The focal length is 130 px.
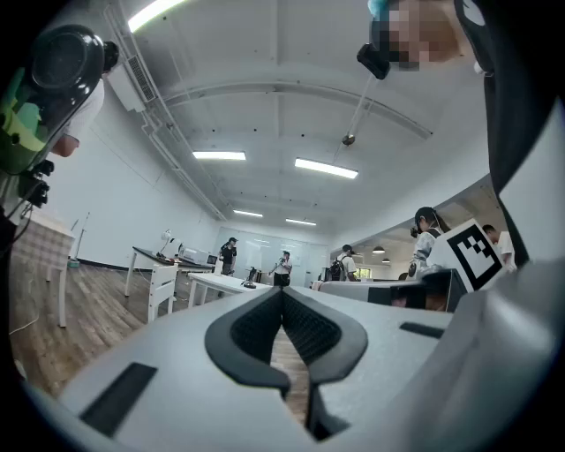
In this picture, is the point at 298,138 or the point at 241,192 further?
the point at 241,192

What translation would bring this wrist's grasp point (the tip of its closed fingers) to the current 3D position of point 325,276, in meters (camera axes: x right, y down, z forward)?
(1.356, 1.607, 3.790)

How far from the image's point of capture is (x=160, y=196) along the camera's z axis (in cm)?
278.8

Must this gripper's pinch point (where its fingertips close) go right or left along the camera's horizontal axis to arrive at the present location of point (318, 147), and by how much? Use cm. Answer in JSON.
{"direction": "right", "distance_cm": 85.5}

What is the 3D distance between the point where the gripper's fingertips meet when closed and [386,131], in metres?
3.416

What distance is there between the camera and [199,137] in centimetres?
282.8

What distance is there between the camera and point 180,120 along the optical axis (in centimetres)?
226.0

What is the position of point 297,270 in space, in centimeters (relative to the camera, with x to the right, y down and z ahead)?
(66.2, 202.8, 556.5)

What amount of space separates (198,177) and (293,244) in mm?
4636

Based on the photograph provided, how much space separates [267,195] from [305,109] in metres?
3.716

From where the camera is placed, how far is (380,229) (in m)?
2.982

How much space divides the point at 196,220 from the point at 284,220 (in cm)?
380.9

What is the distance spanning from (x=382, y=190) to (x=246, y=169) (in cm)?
412.9

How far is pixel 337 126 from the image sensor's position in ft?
7.305

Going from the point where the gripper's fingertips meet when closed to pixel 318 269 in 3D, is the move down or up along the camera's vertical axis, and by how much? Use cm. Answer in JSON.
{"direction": "down", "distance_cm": 199.4}

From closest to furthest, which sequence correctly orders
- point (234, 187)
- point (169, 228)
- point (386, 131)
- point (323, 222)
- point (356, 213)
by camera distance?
point (386, 131)
point (169, 228)
point (356, 213)
point (234, 187)
point (323, 222)

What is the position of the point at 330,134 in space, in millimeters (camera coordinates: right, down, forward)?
(1044, -1916, 2442)

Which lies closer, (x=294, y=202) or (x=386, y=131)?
(x=386, y=131)

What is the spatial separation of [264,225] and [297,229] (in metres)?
1.545

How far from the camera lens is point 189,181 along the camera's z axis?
128.46 inches

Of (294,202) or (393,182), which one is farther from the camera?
(294,202)

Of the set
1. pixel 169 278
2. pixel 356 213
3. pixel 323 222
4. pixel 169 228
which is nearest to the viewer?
pixel 169 278

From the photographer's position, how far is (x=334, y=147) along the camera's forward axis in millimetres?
2746

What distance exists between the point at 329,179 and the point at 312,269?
384.8cm

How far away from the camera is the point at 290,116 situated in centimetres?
222.8

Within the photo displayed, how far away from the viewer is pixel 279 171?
3944 mm

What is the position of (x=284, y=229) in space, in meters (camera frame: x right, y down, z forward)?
(0.135, 0.239, 6.158)
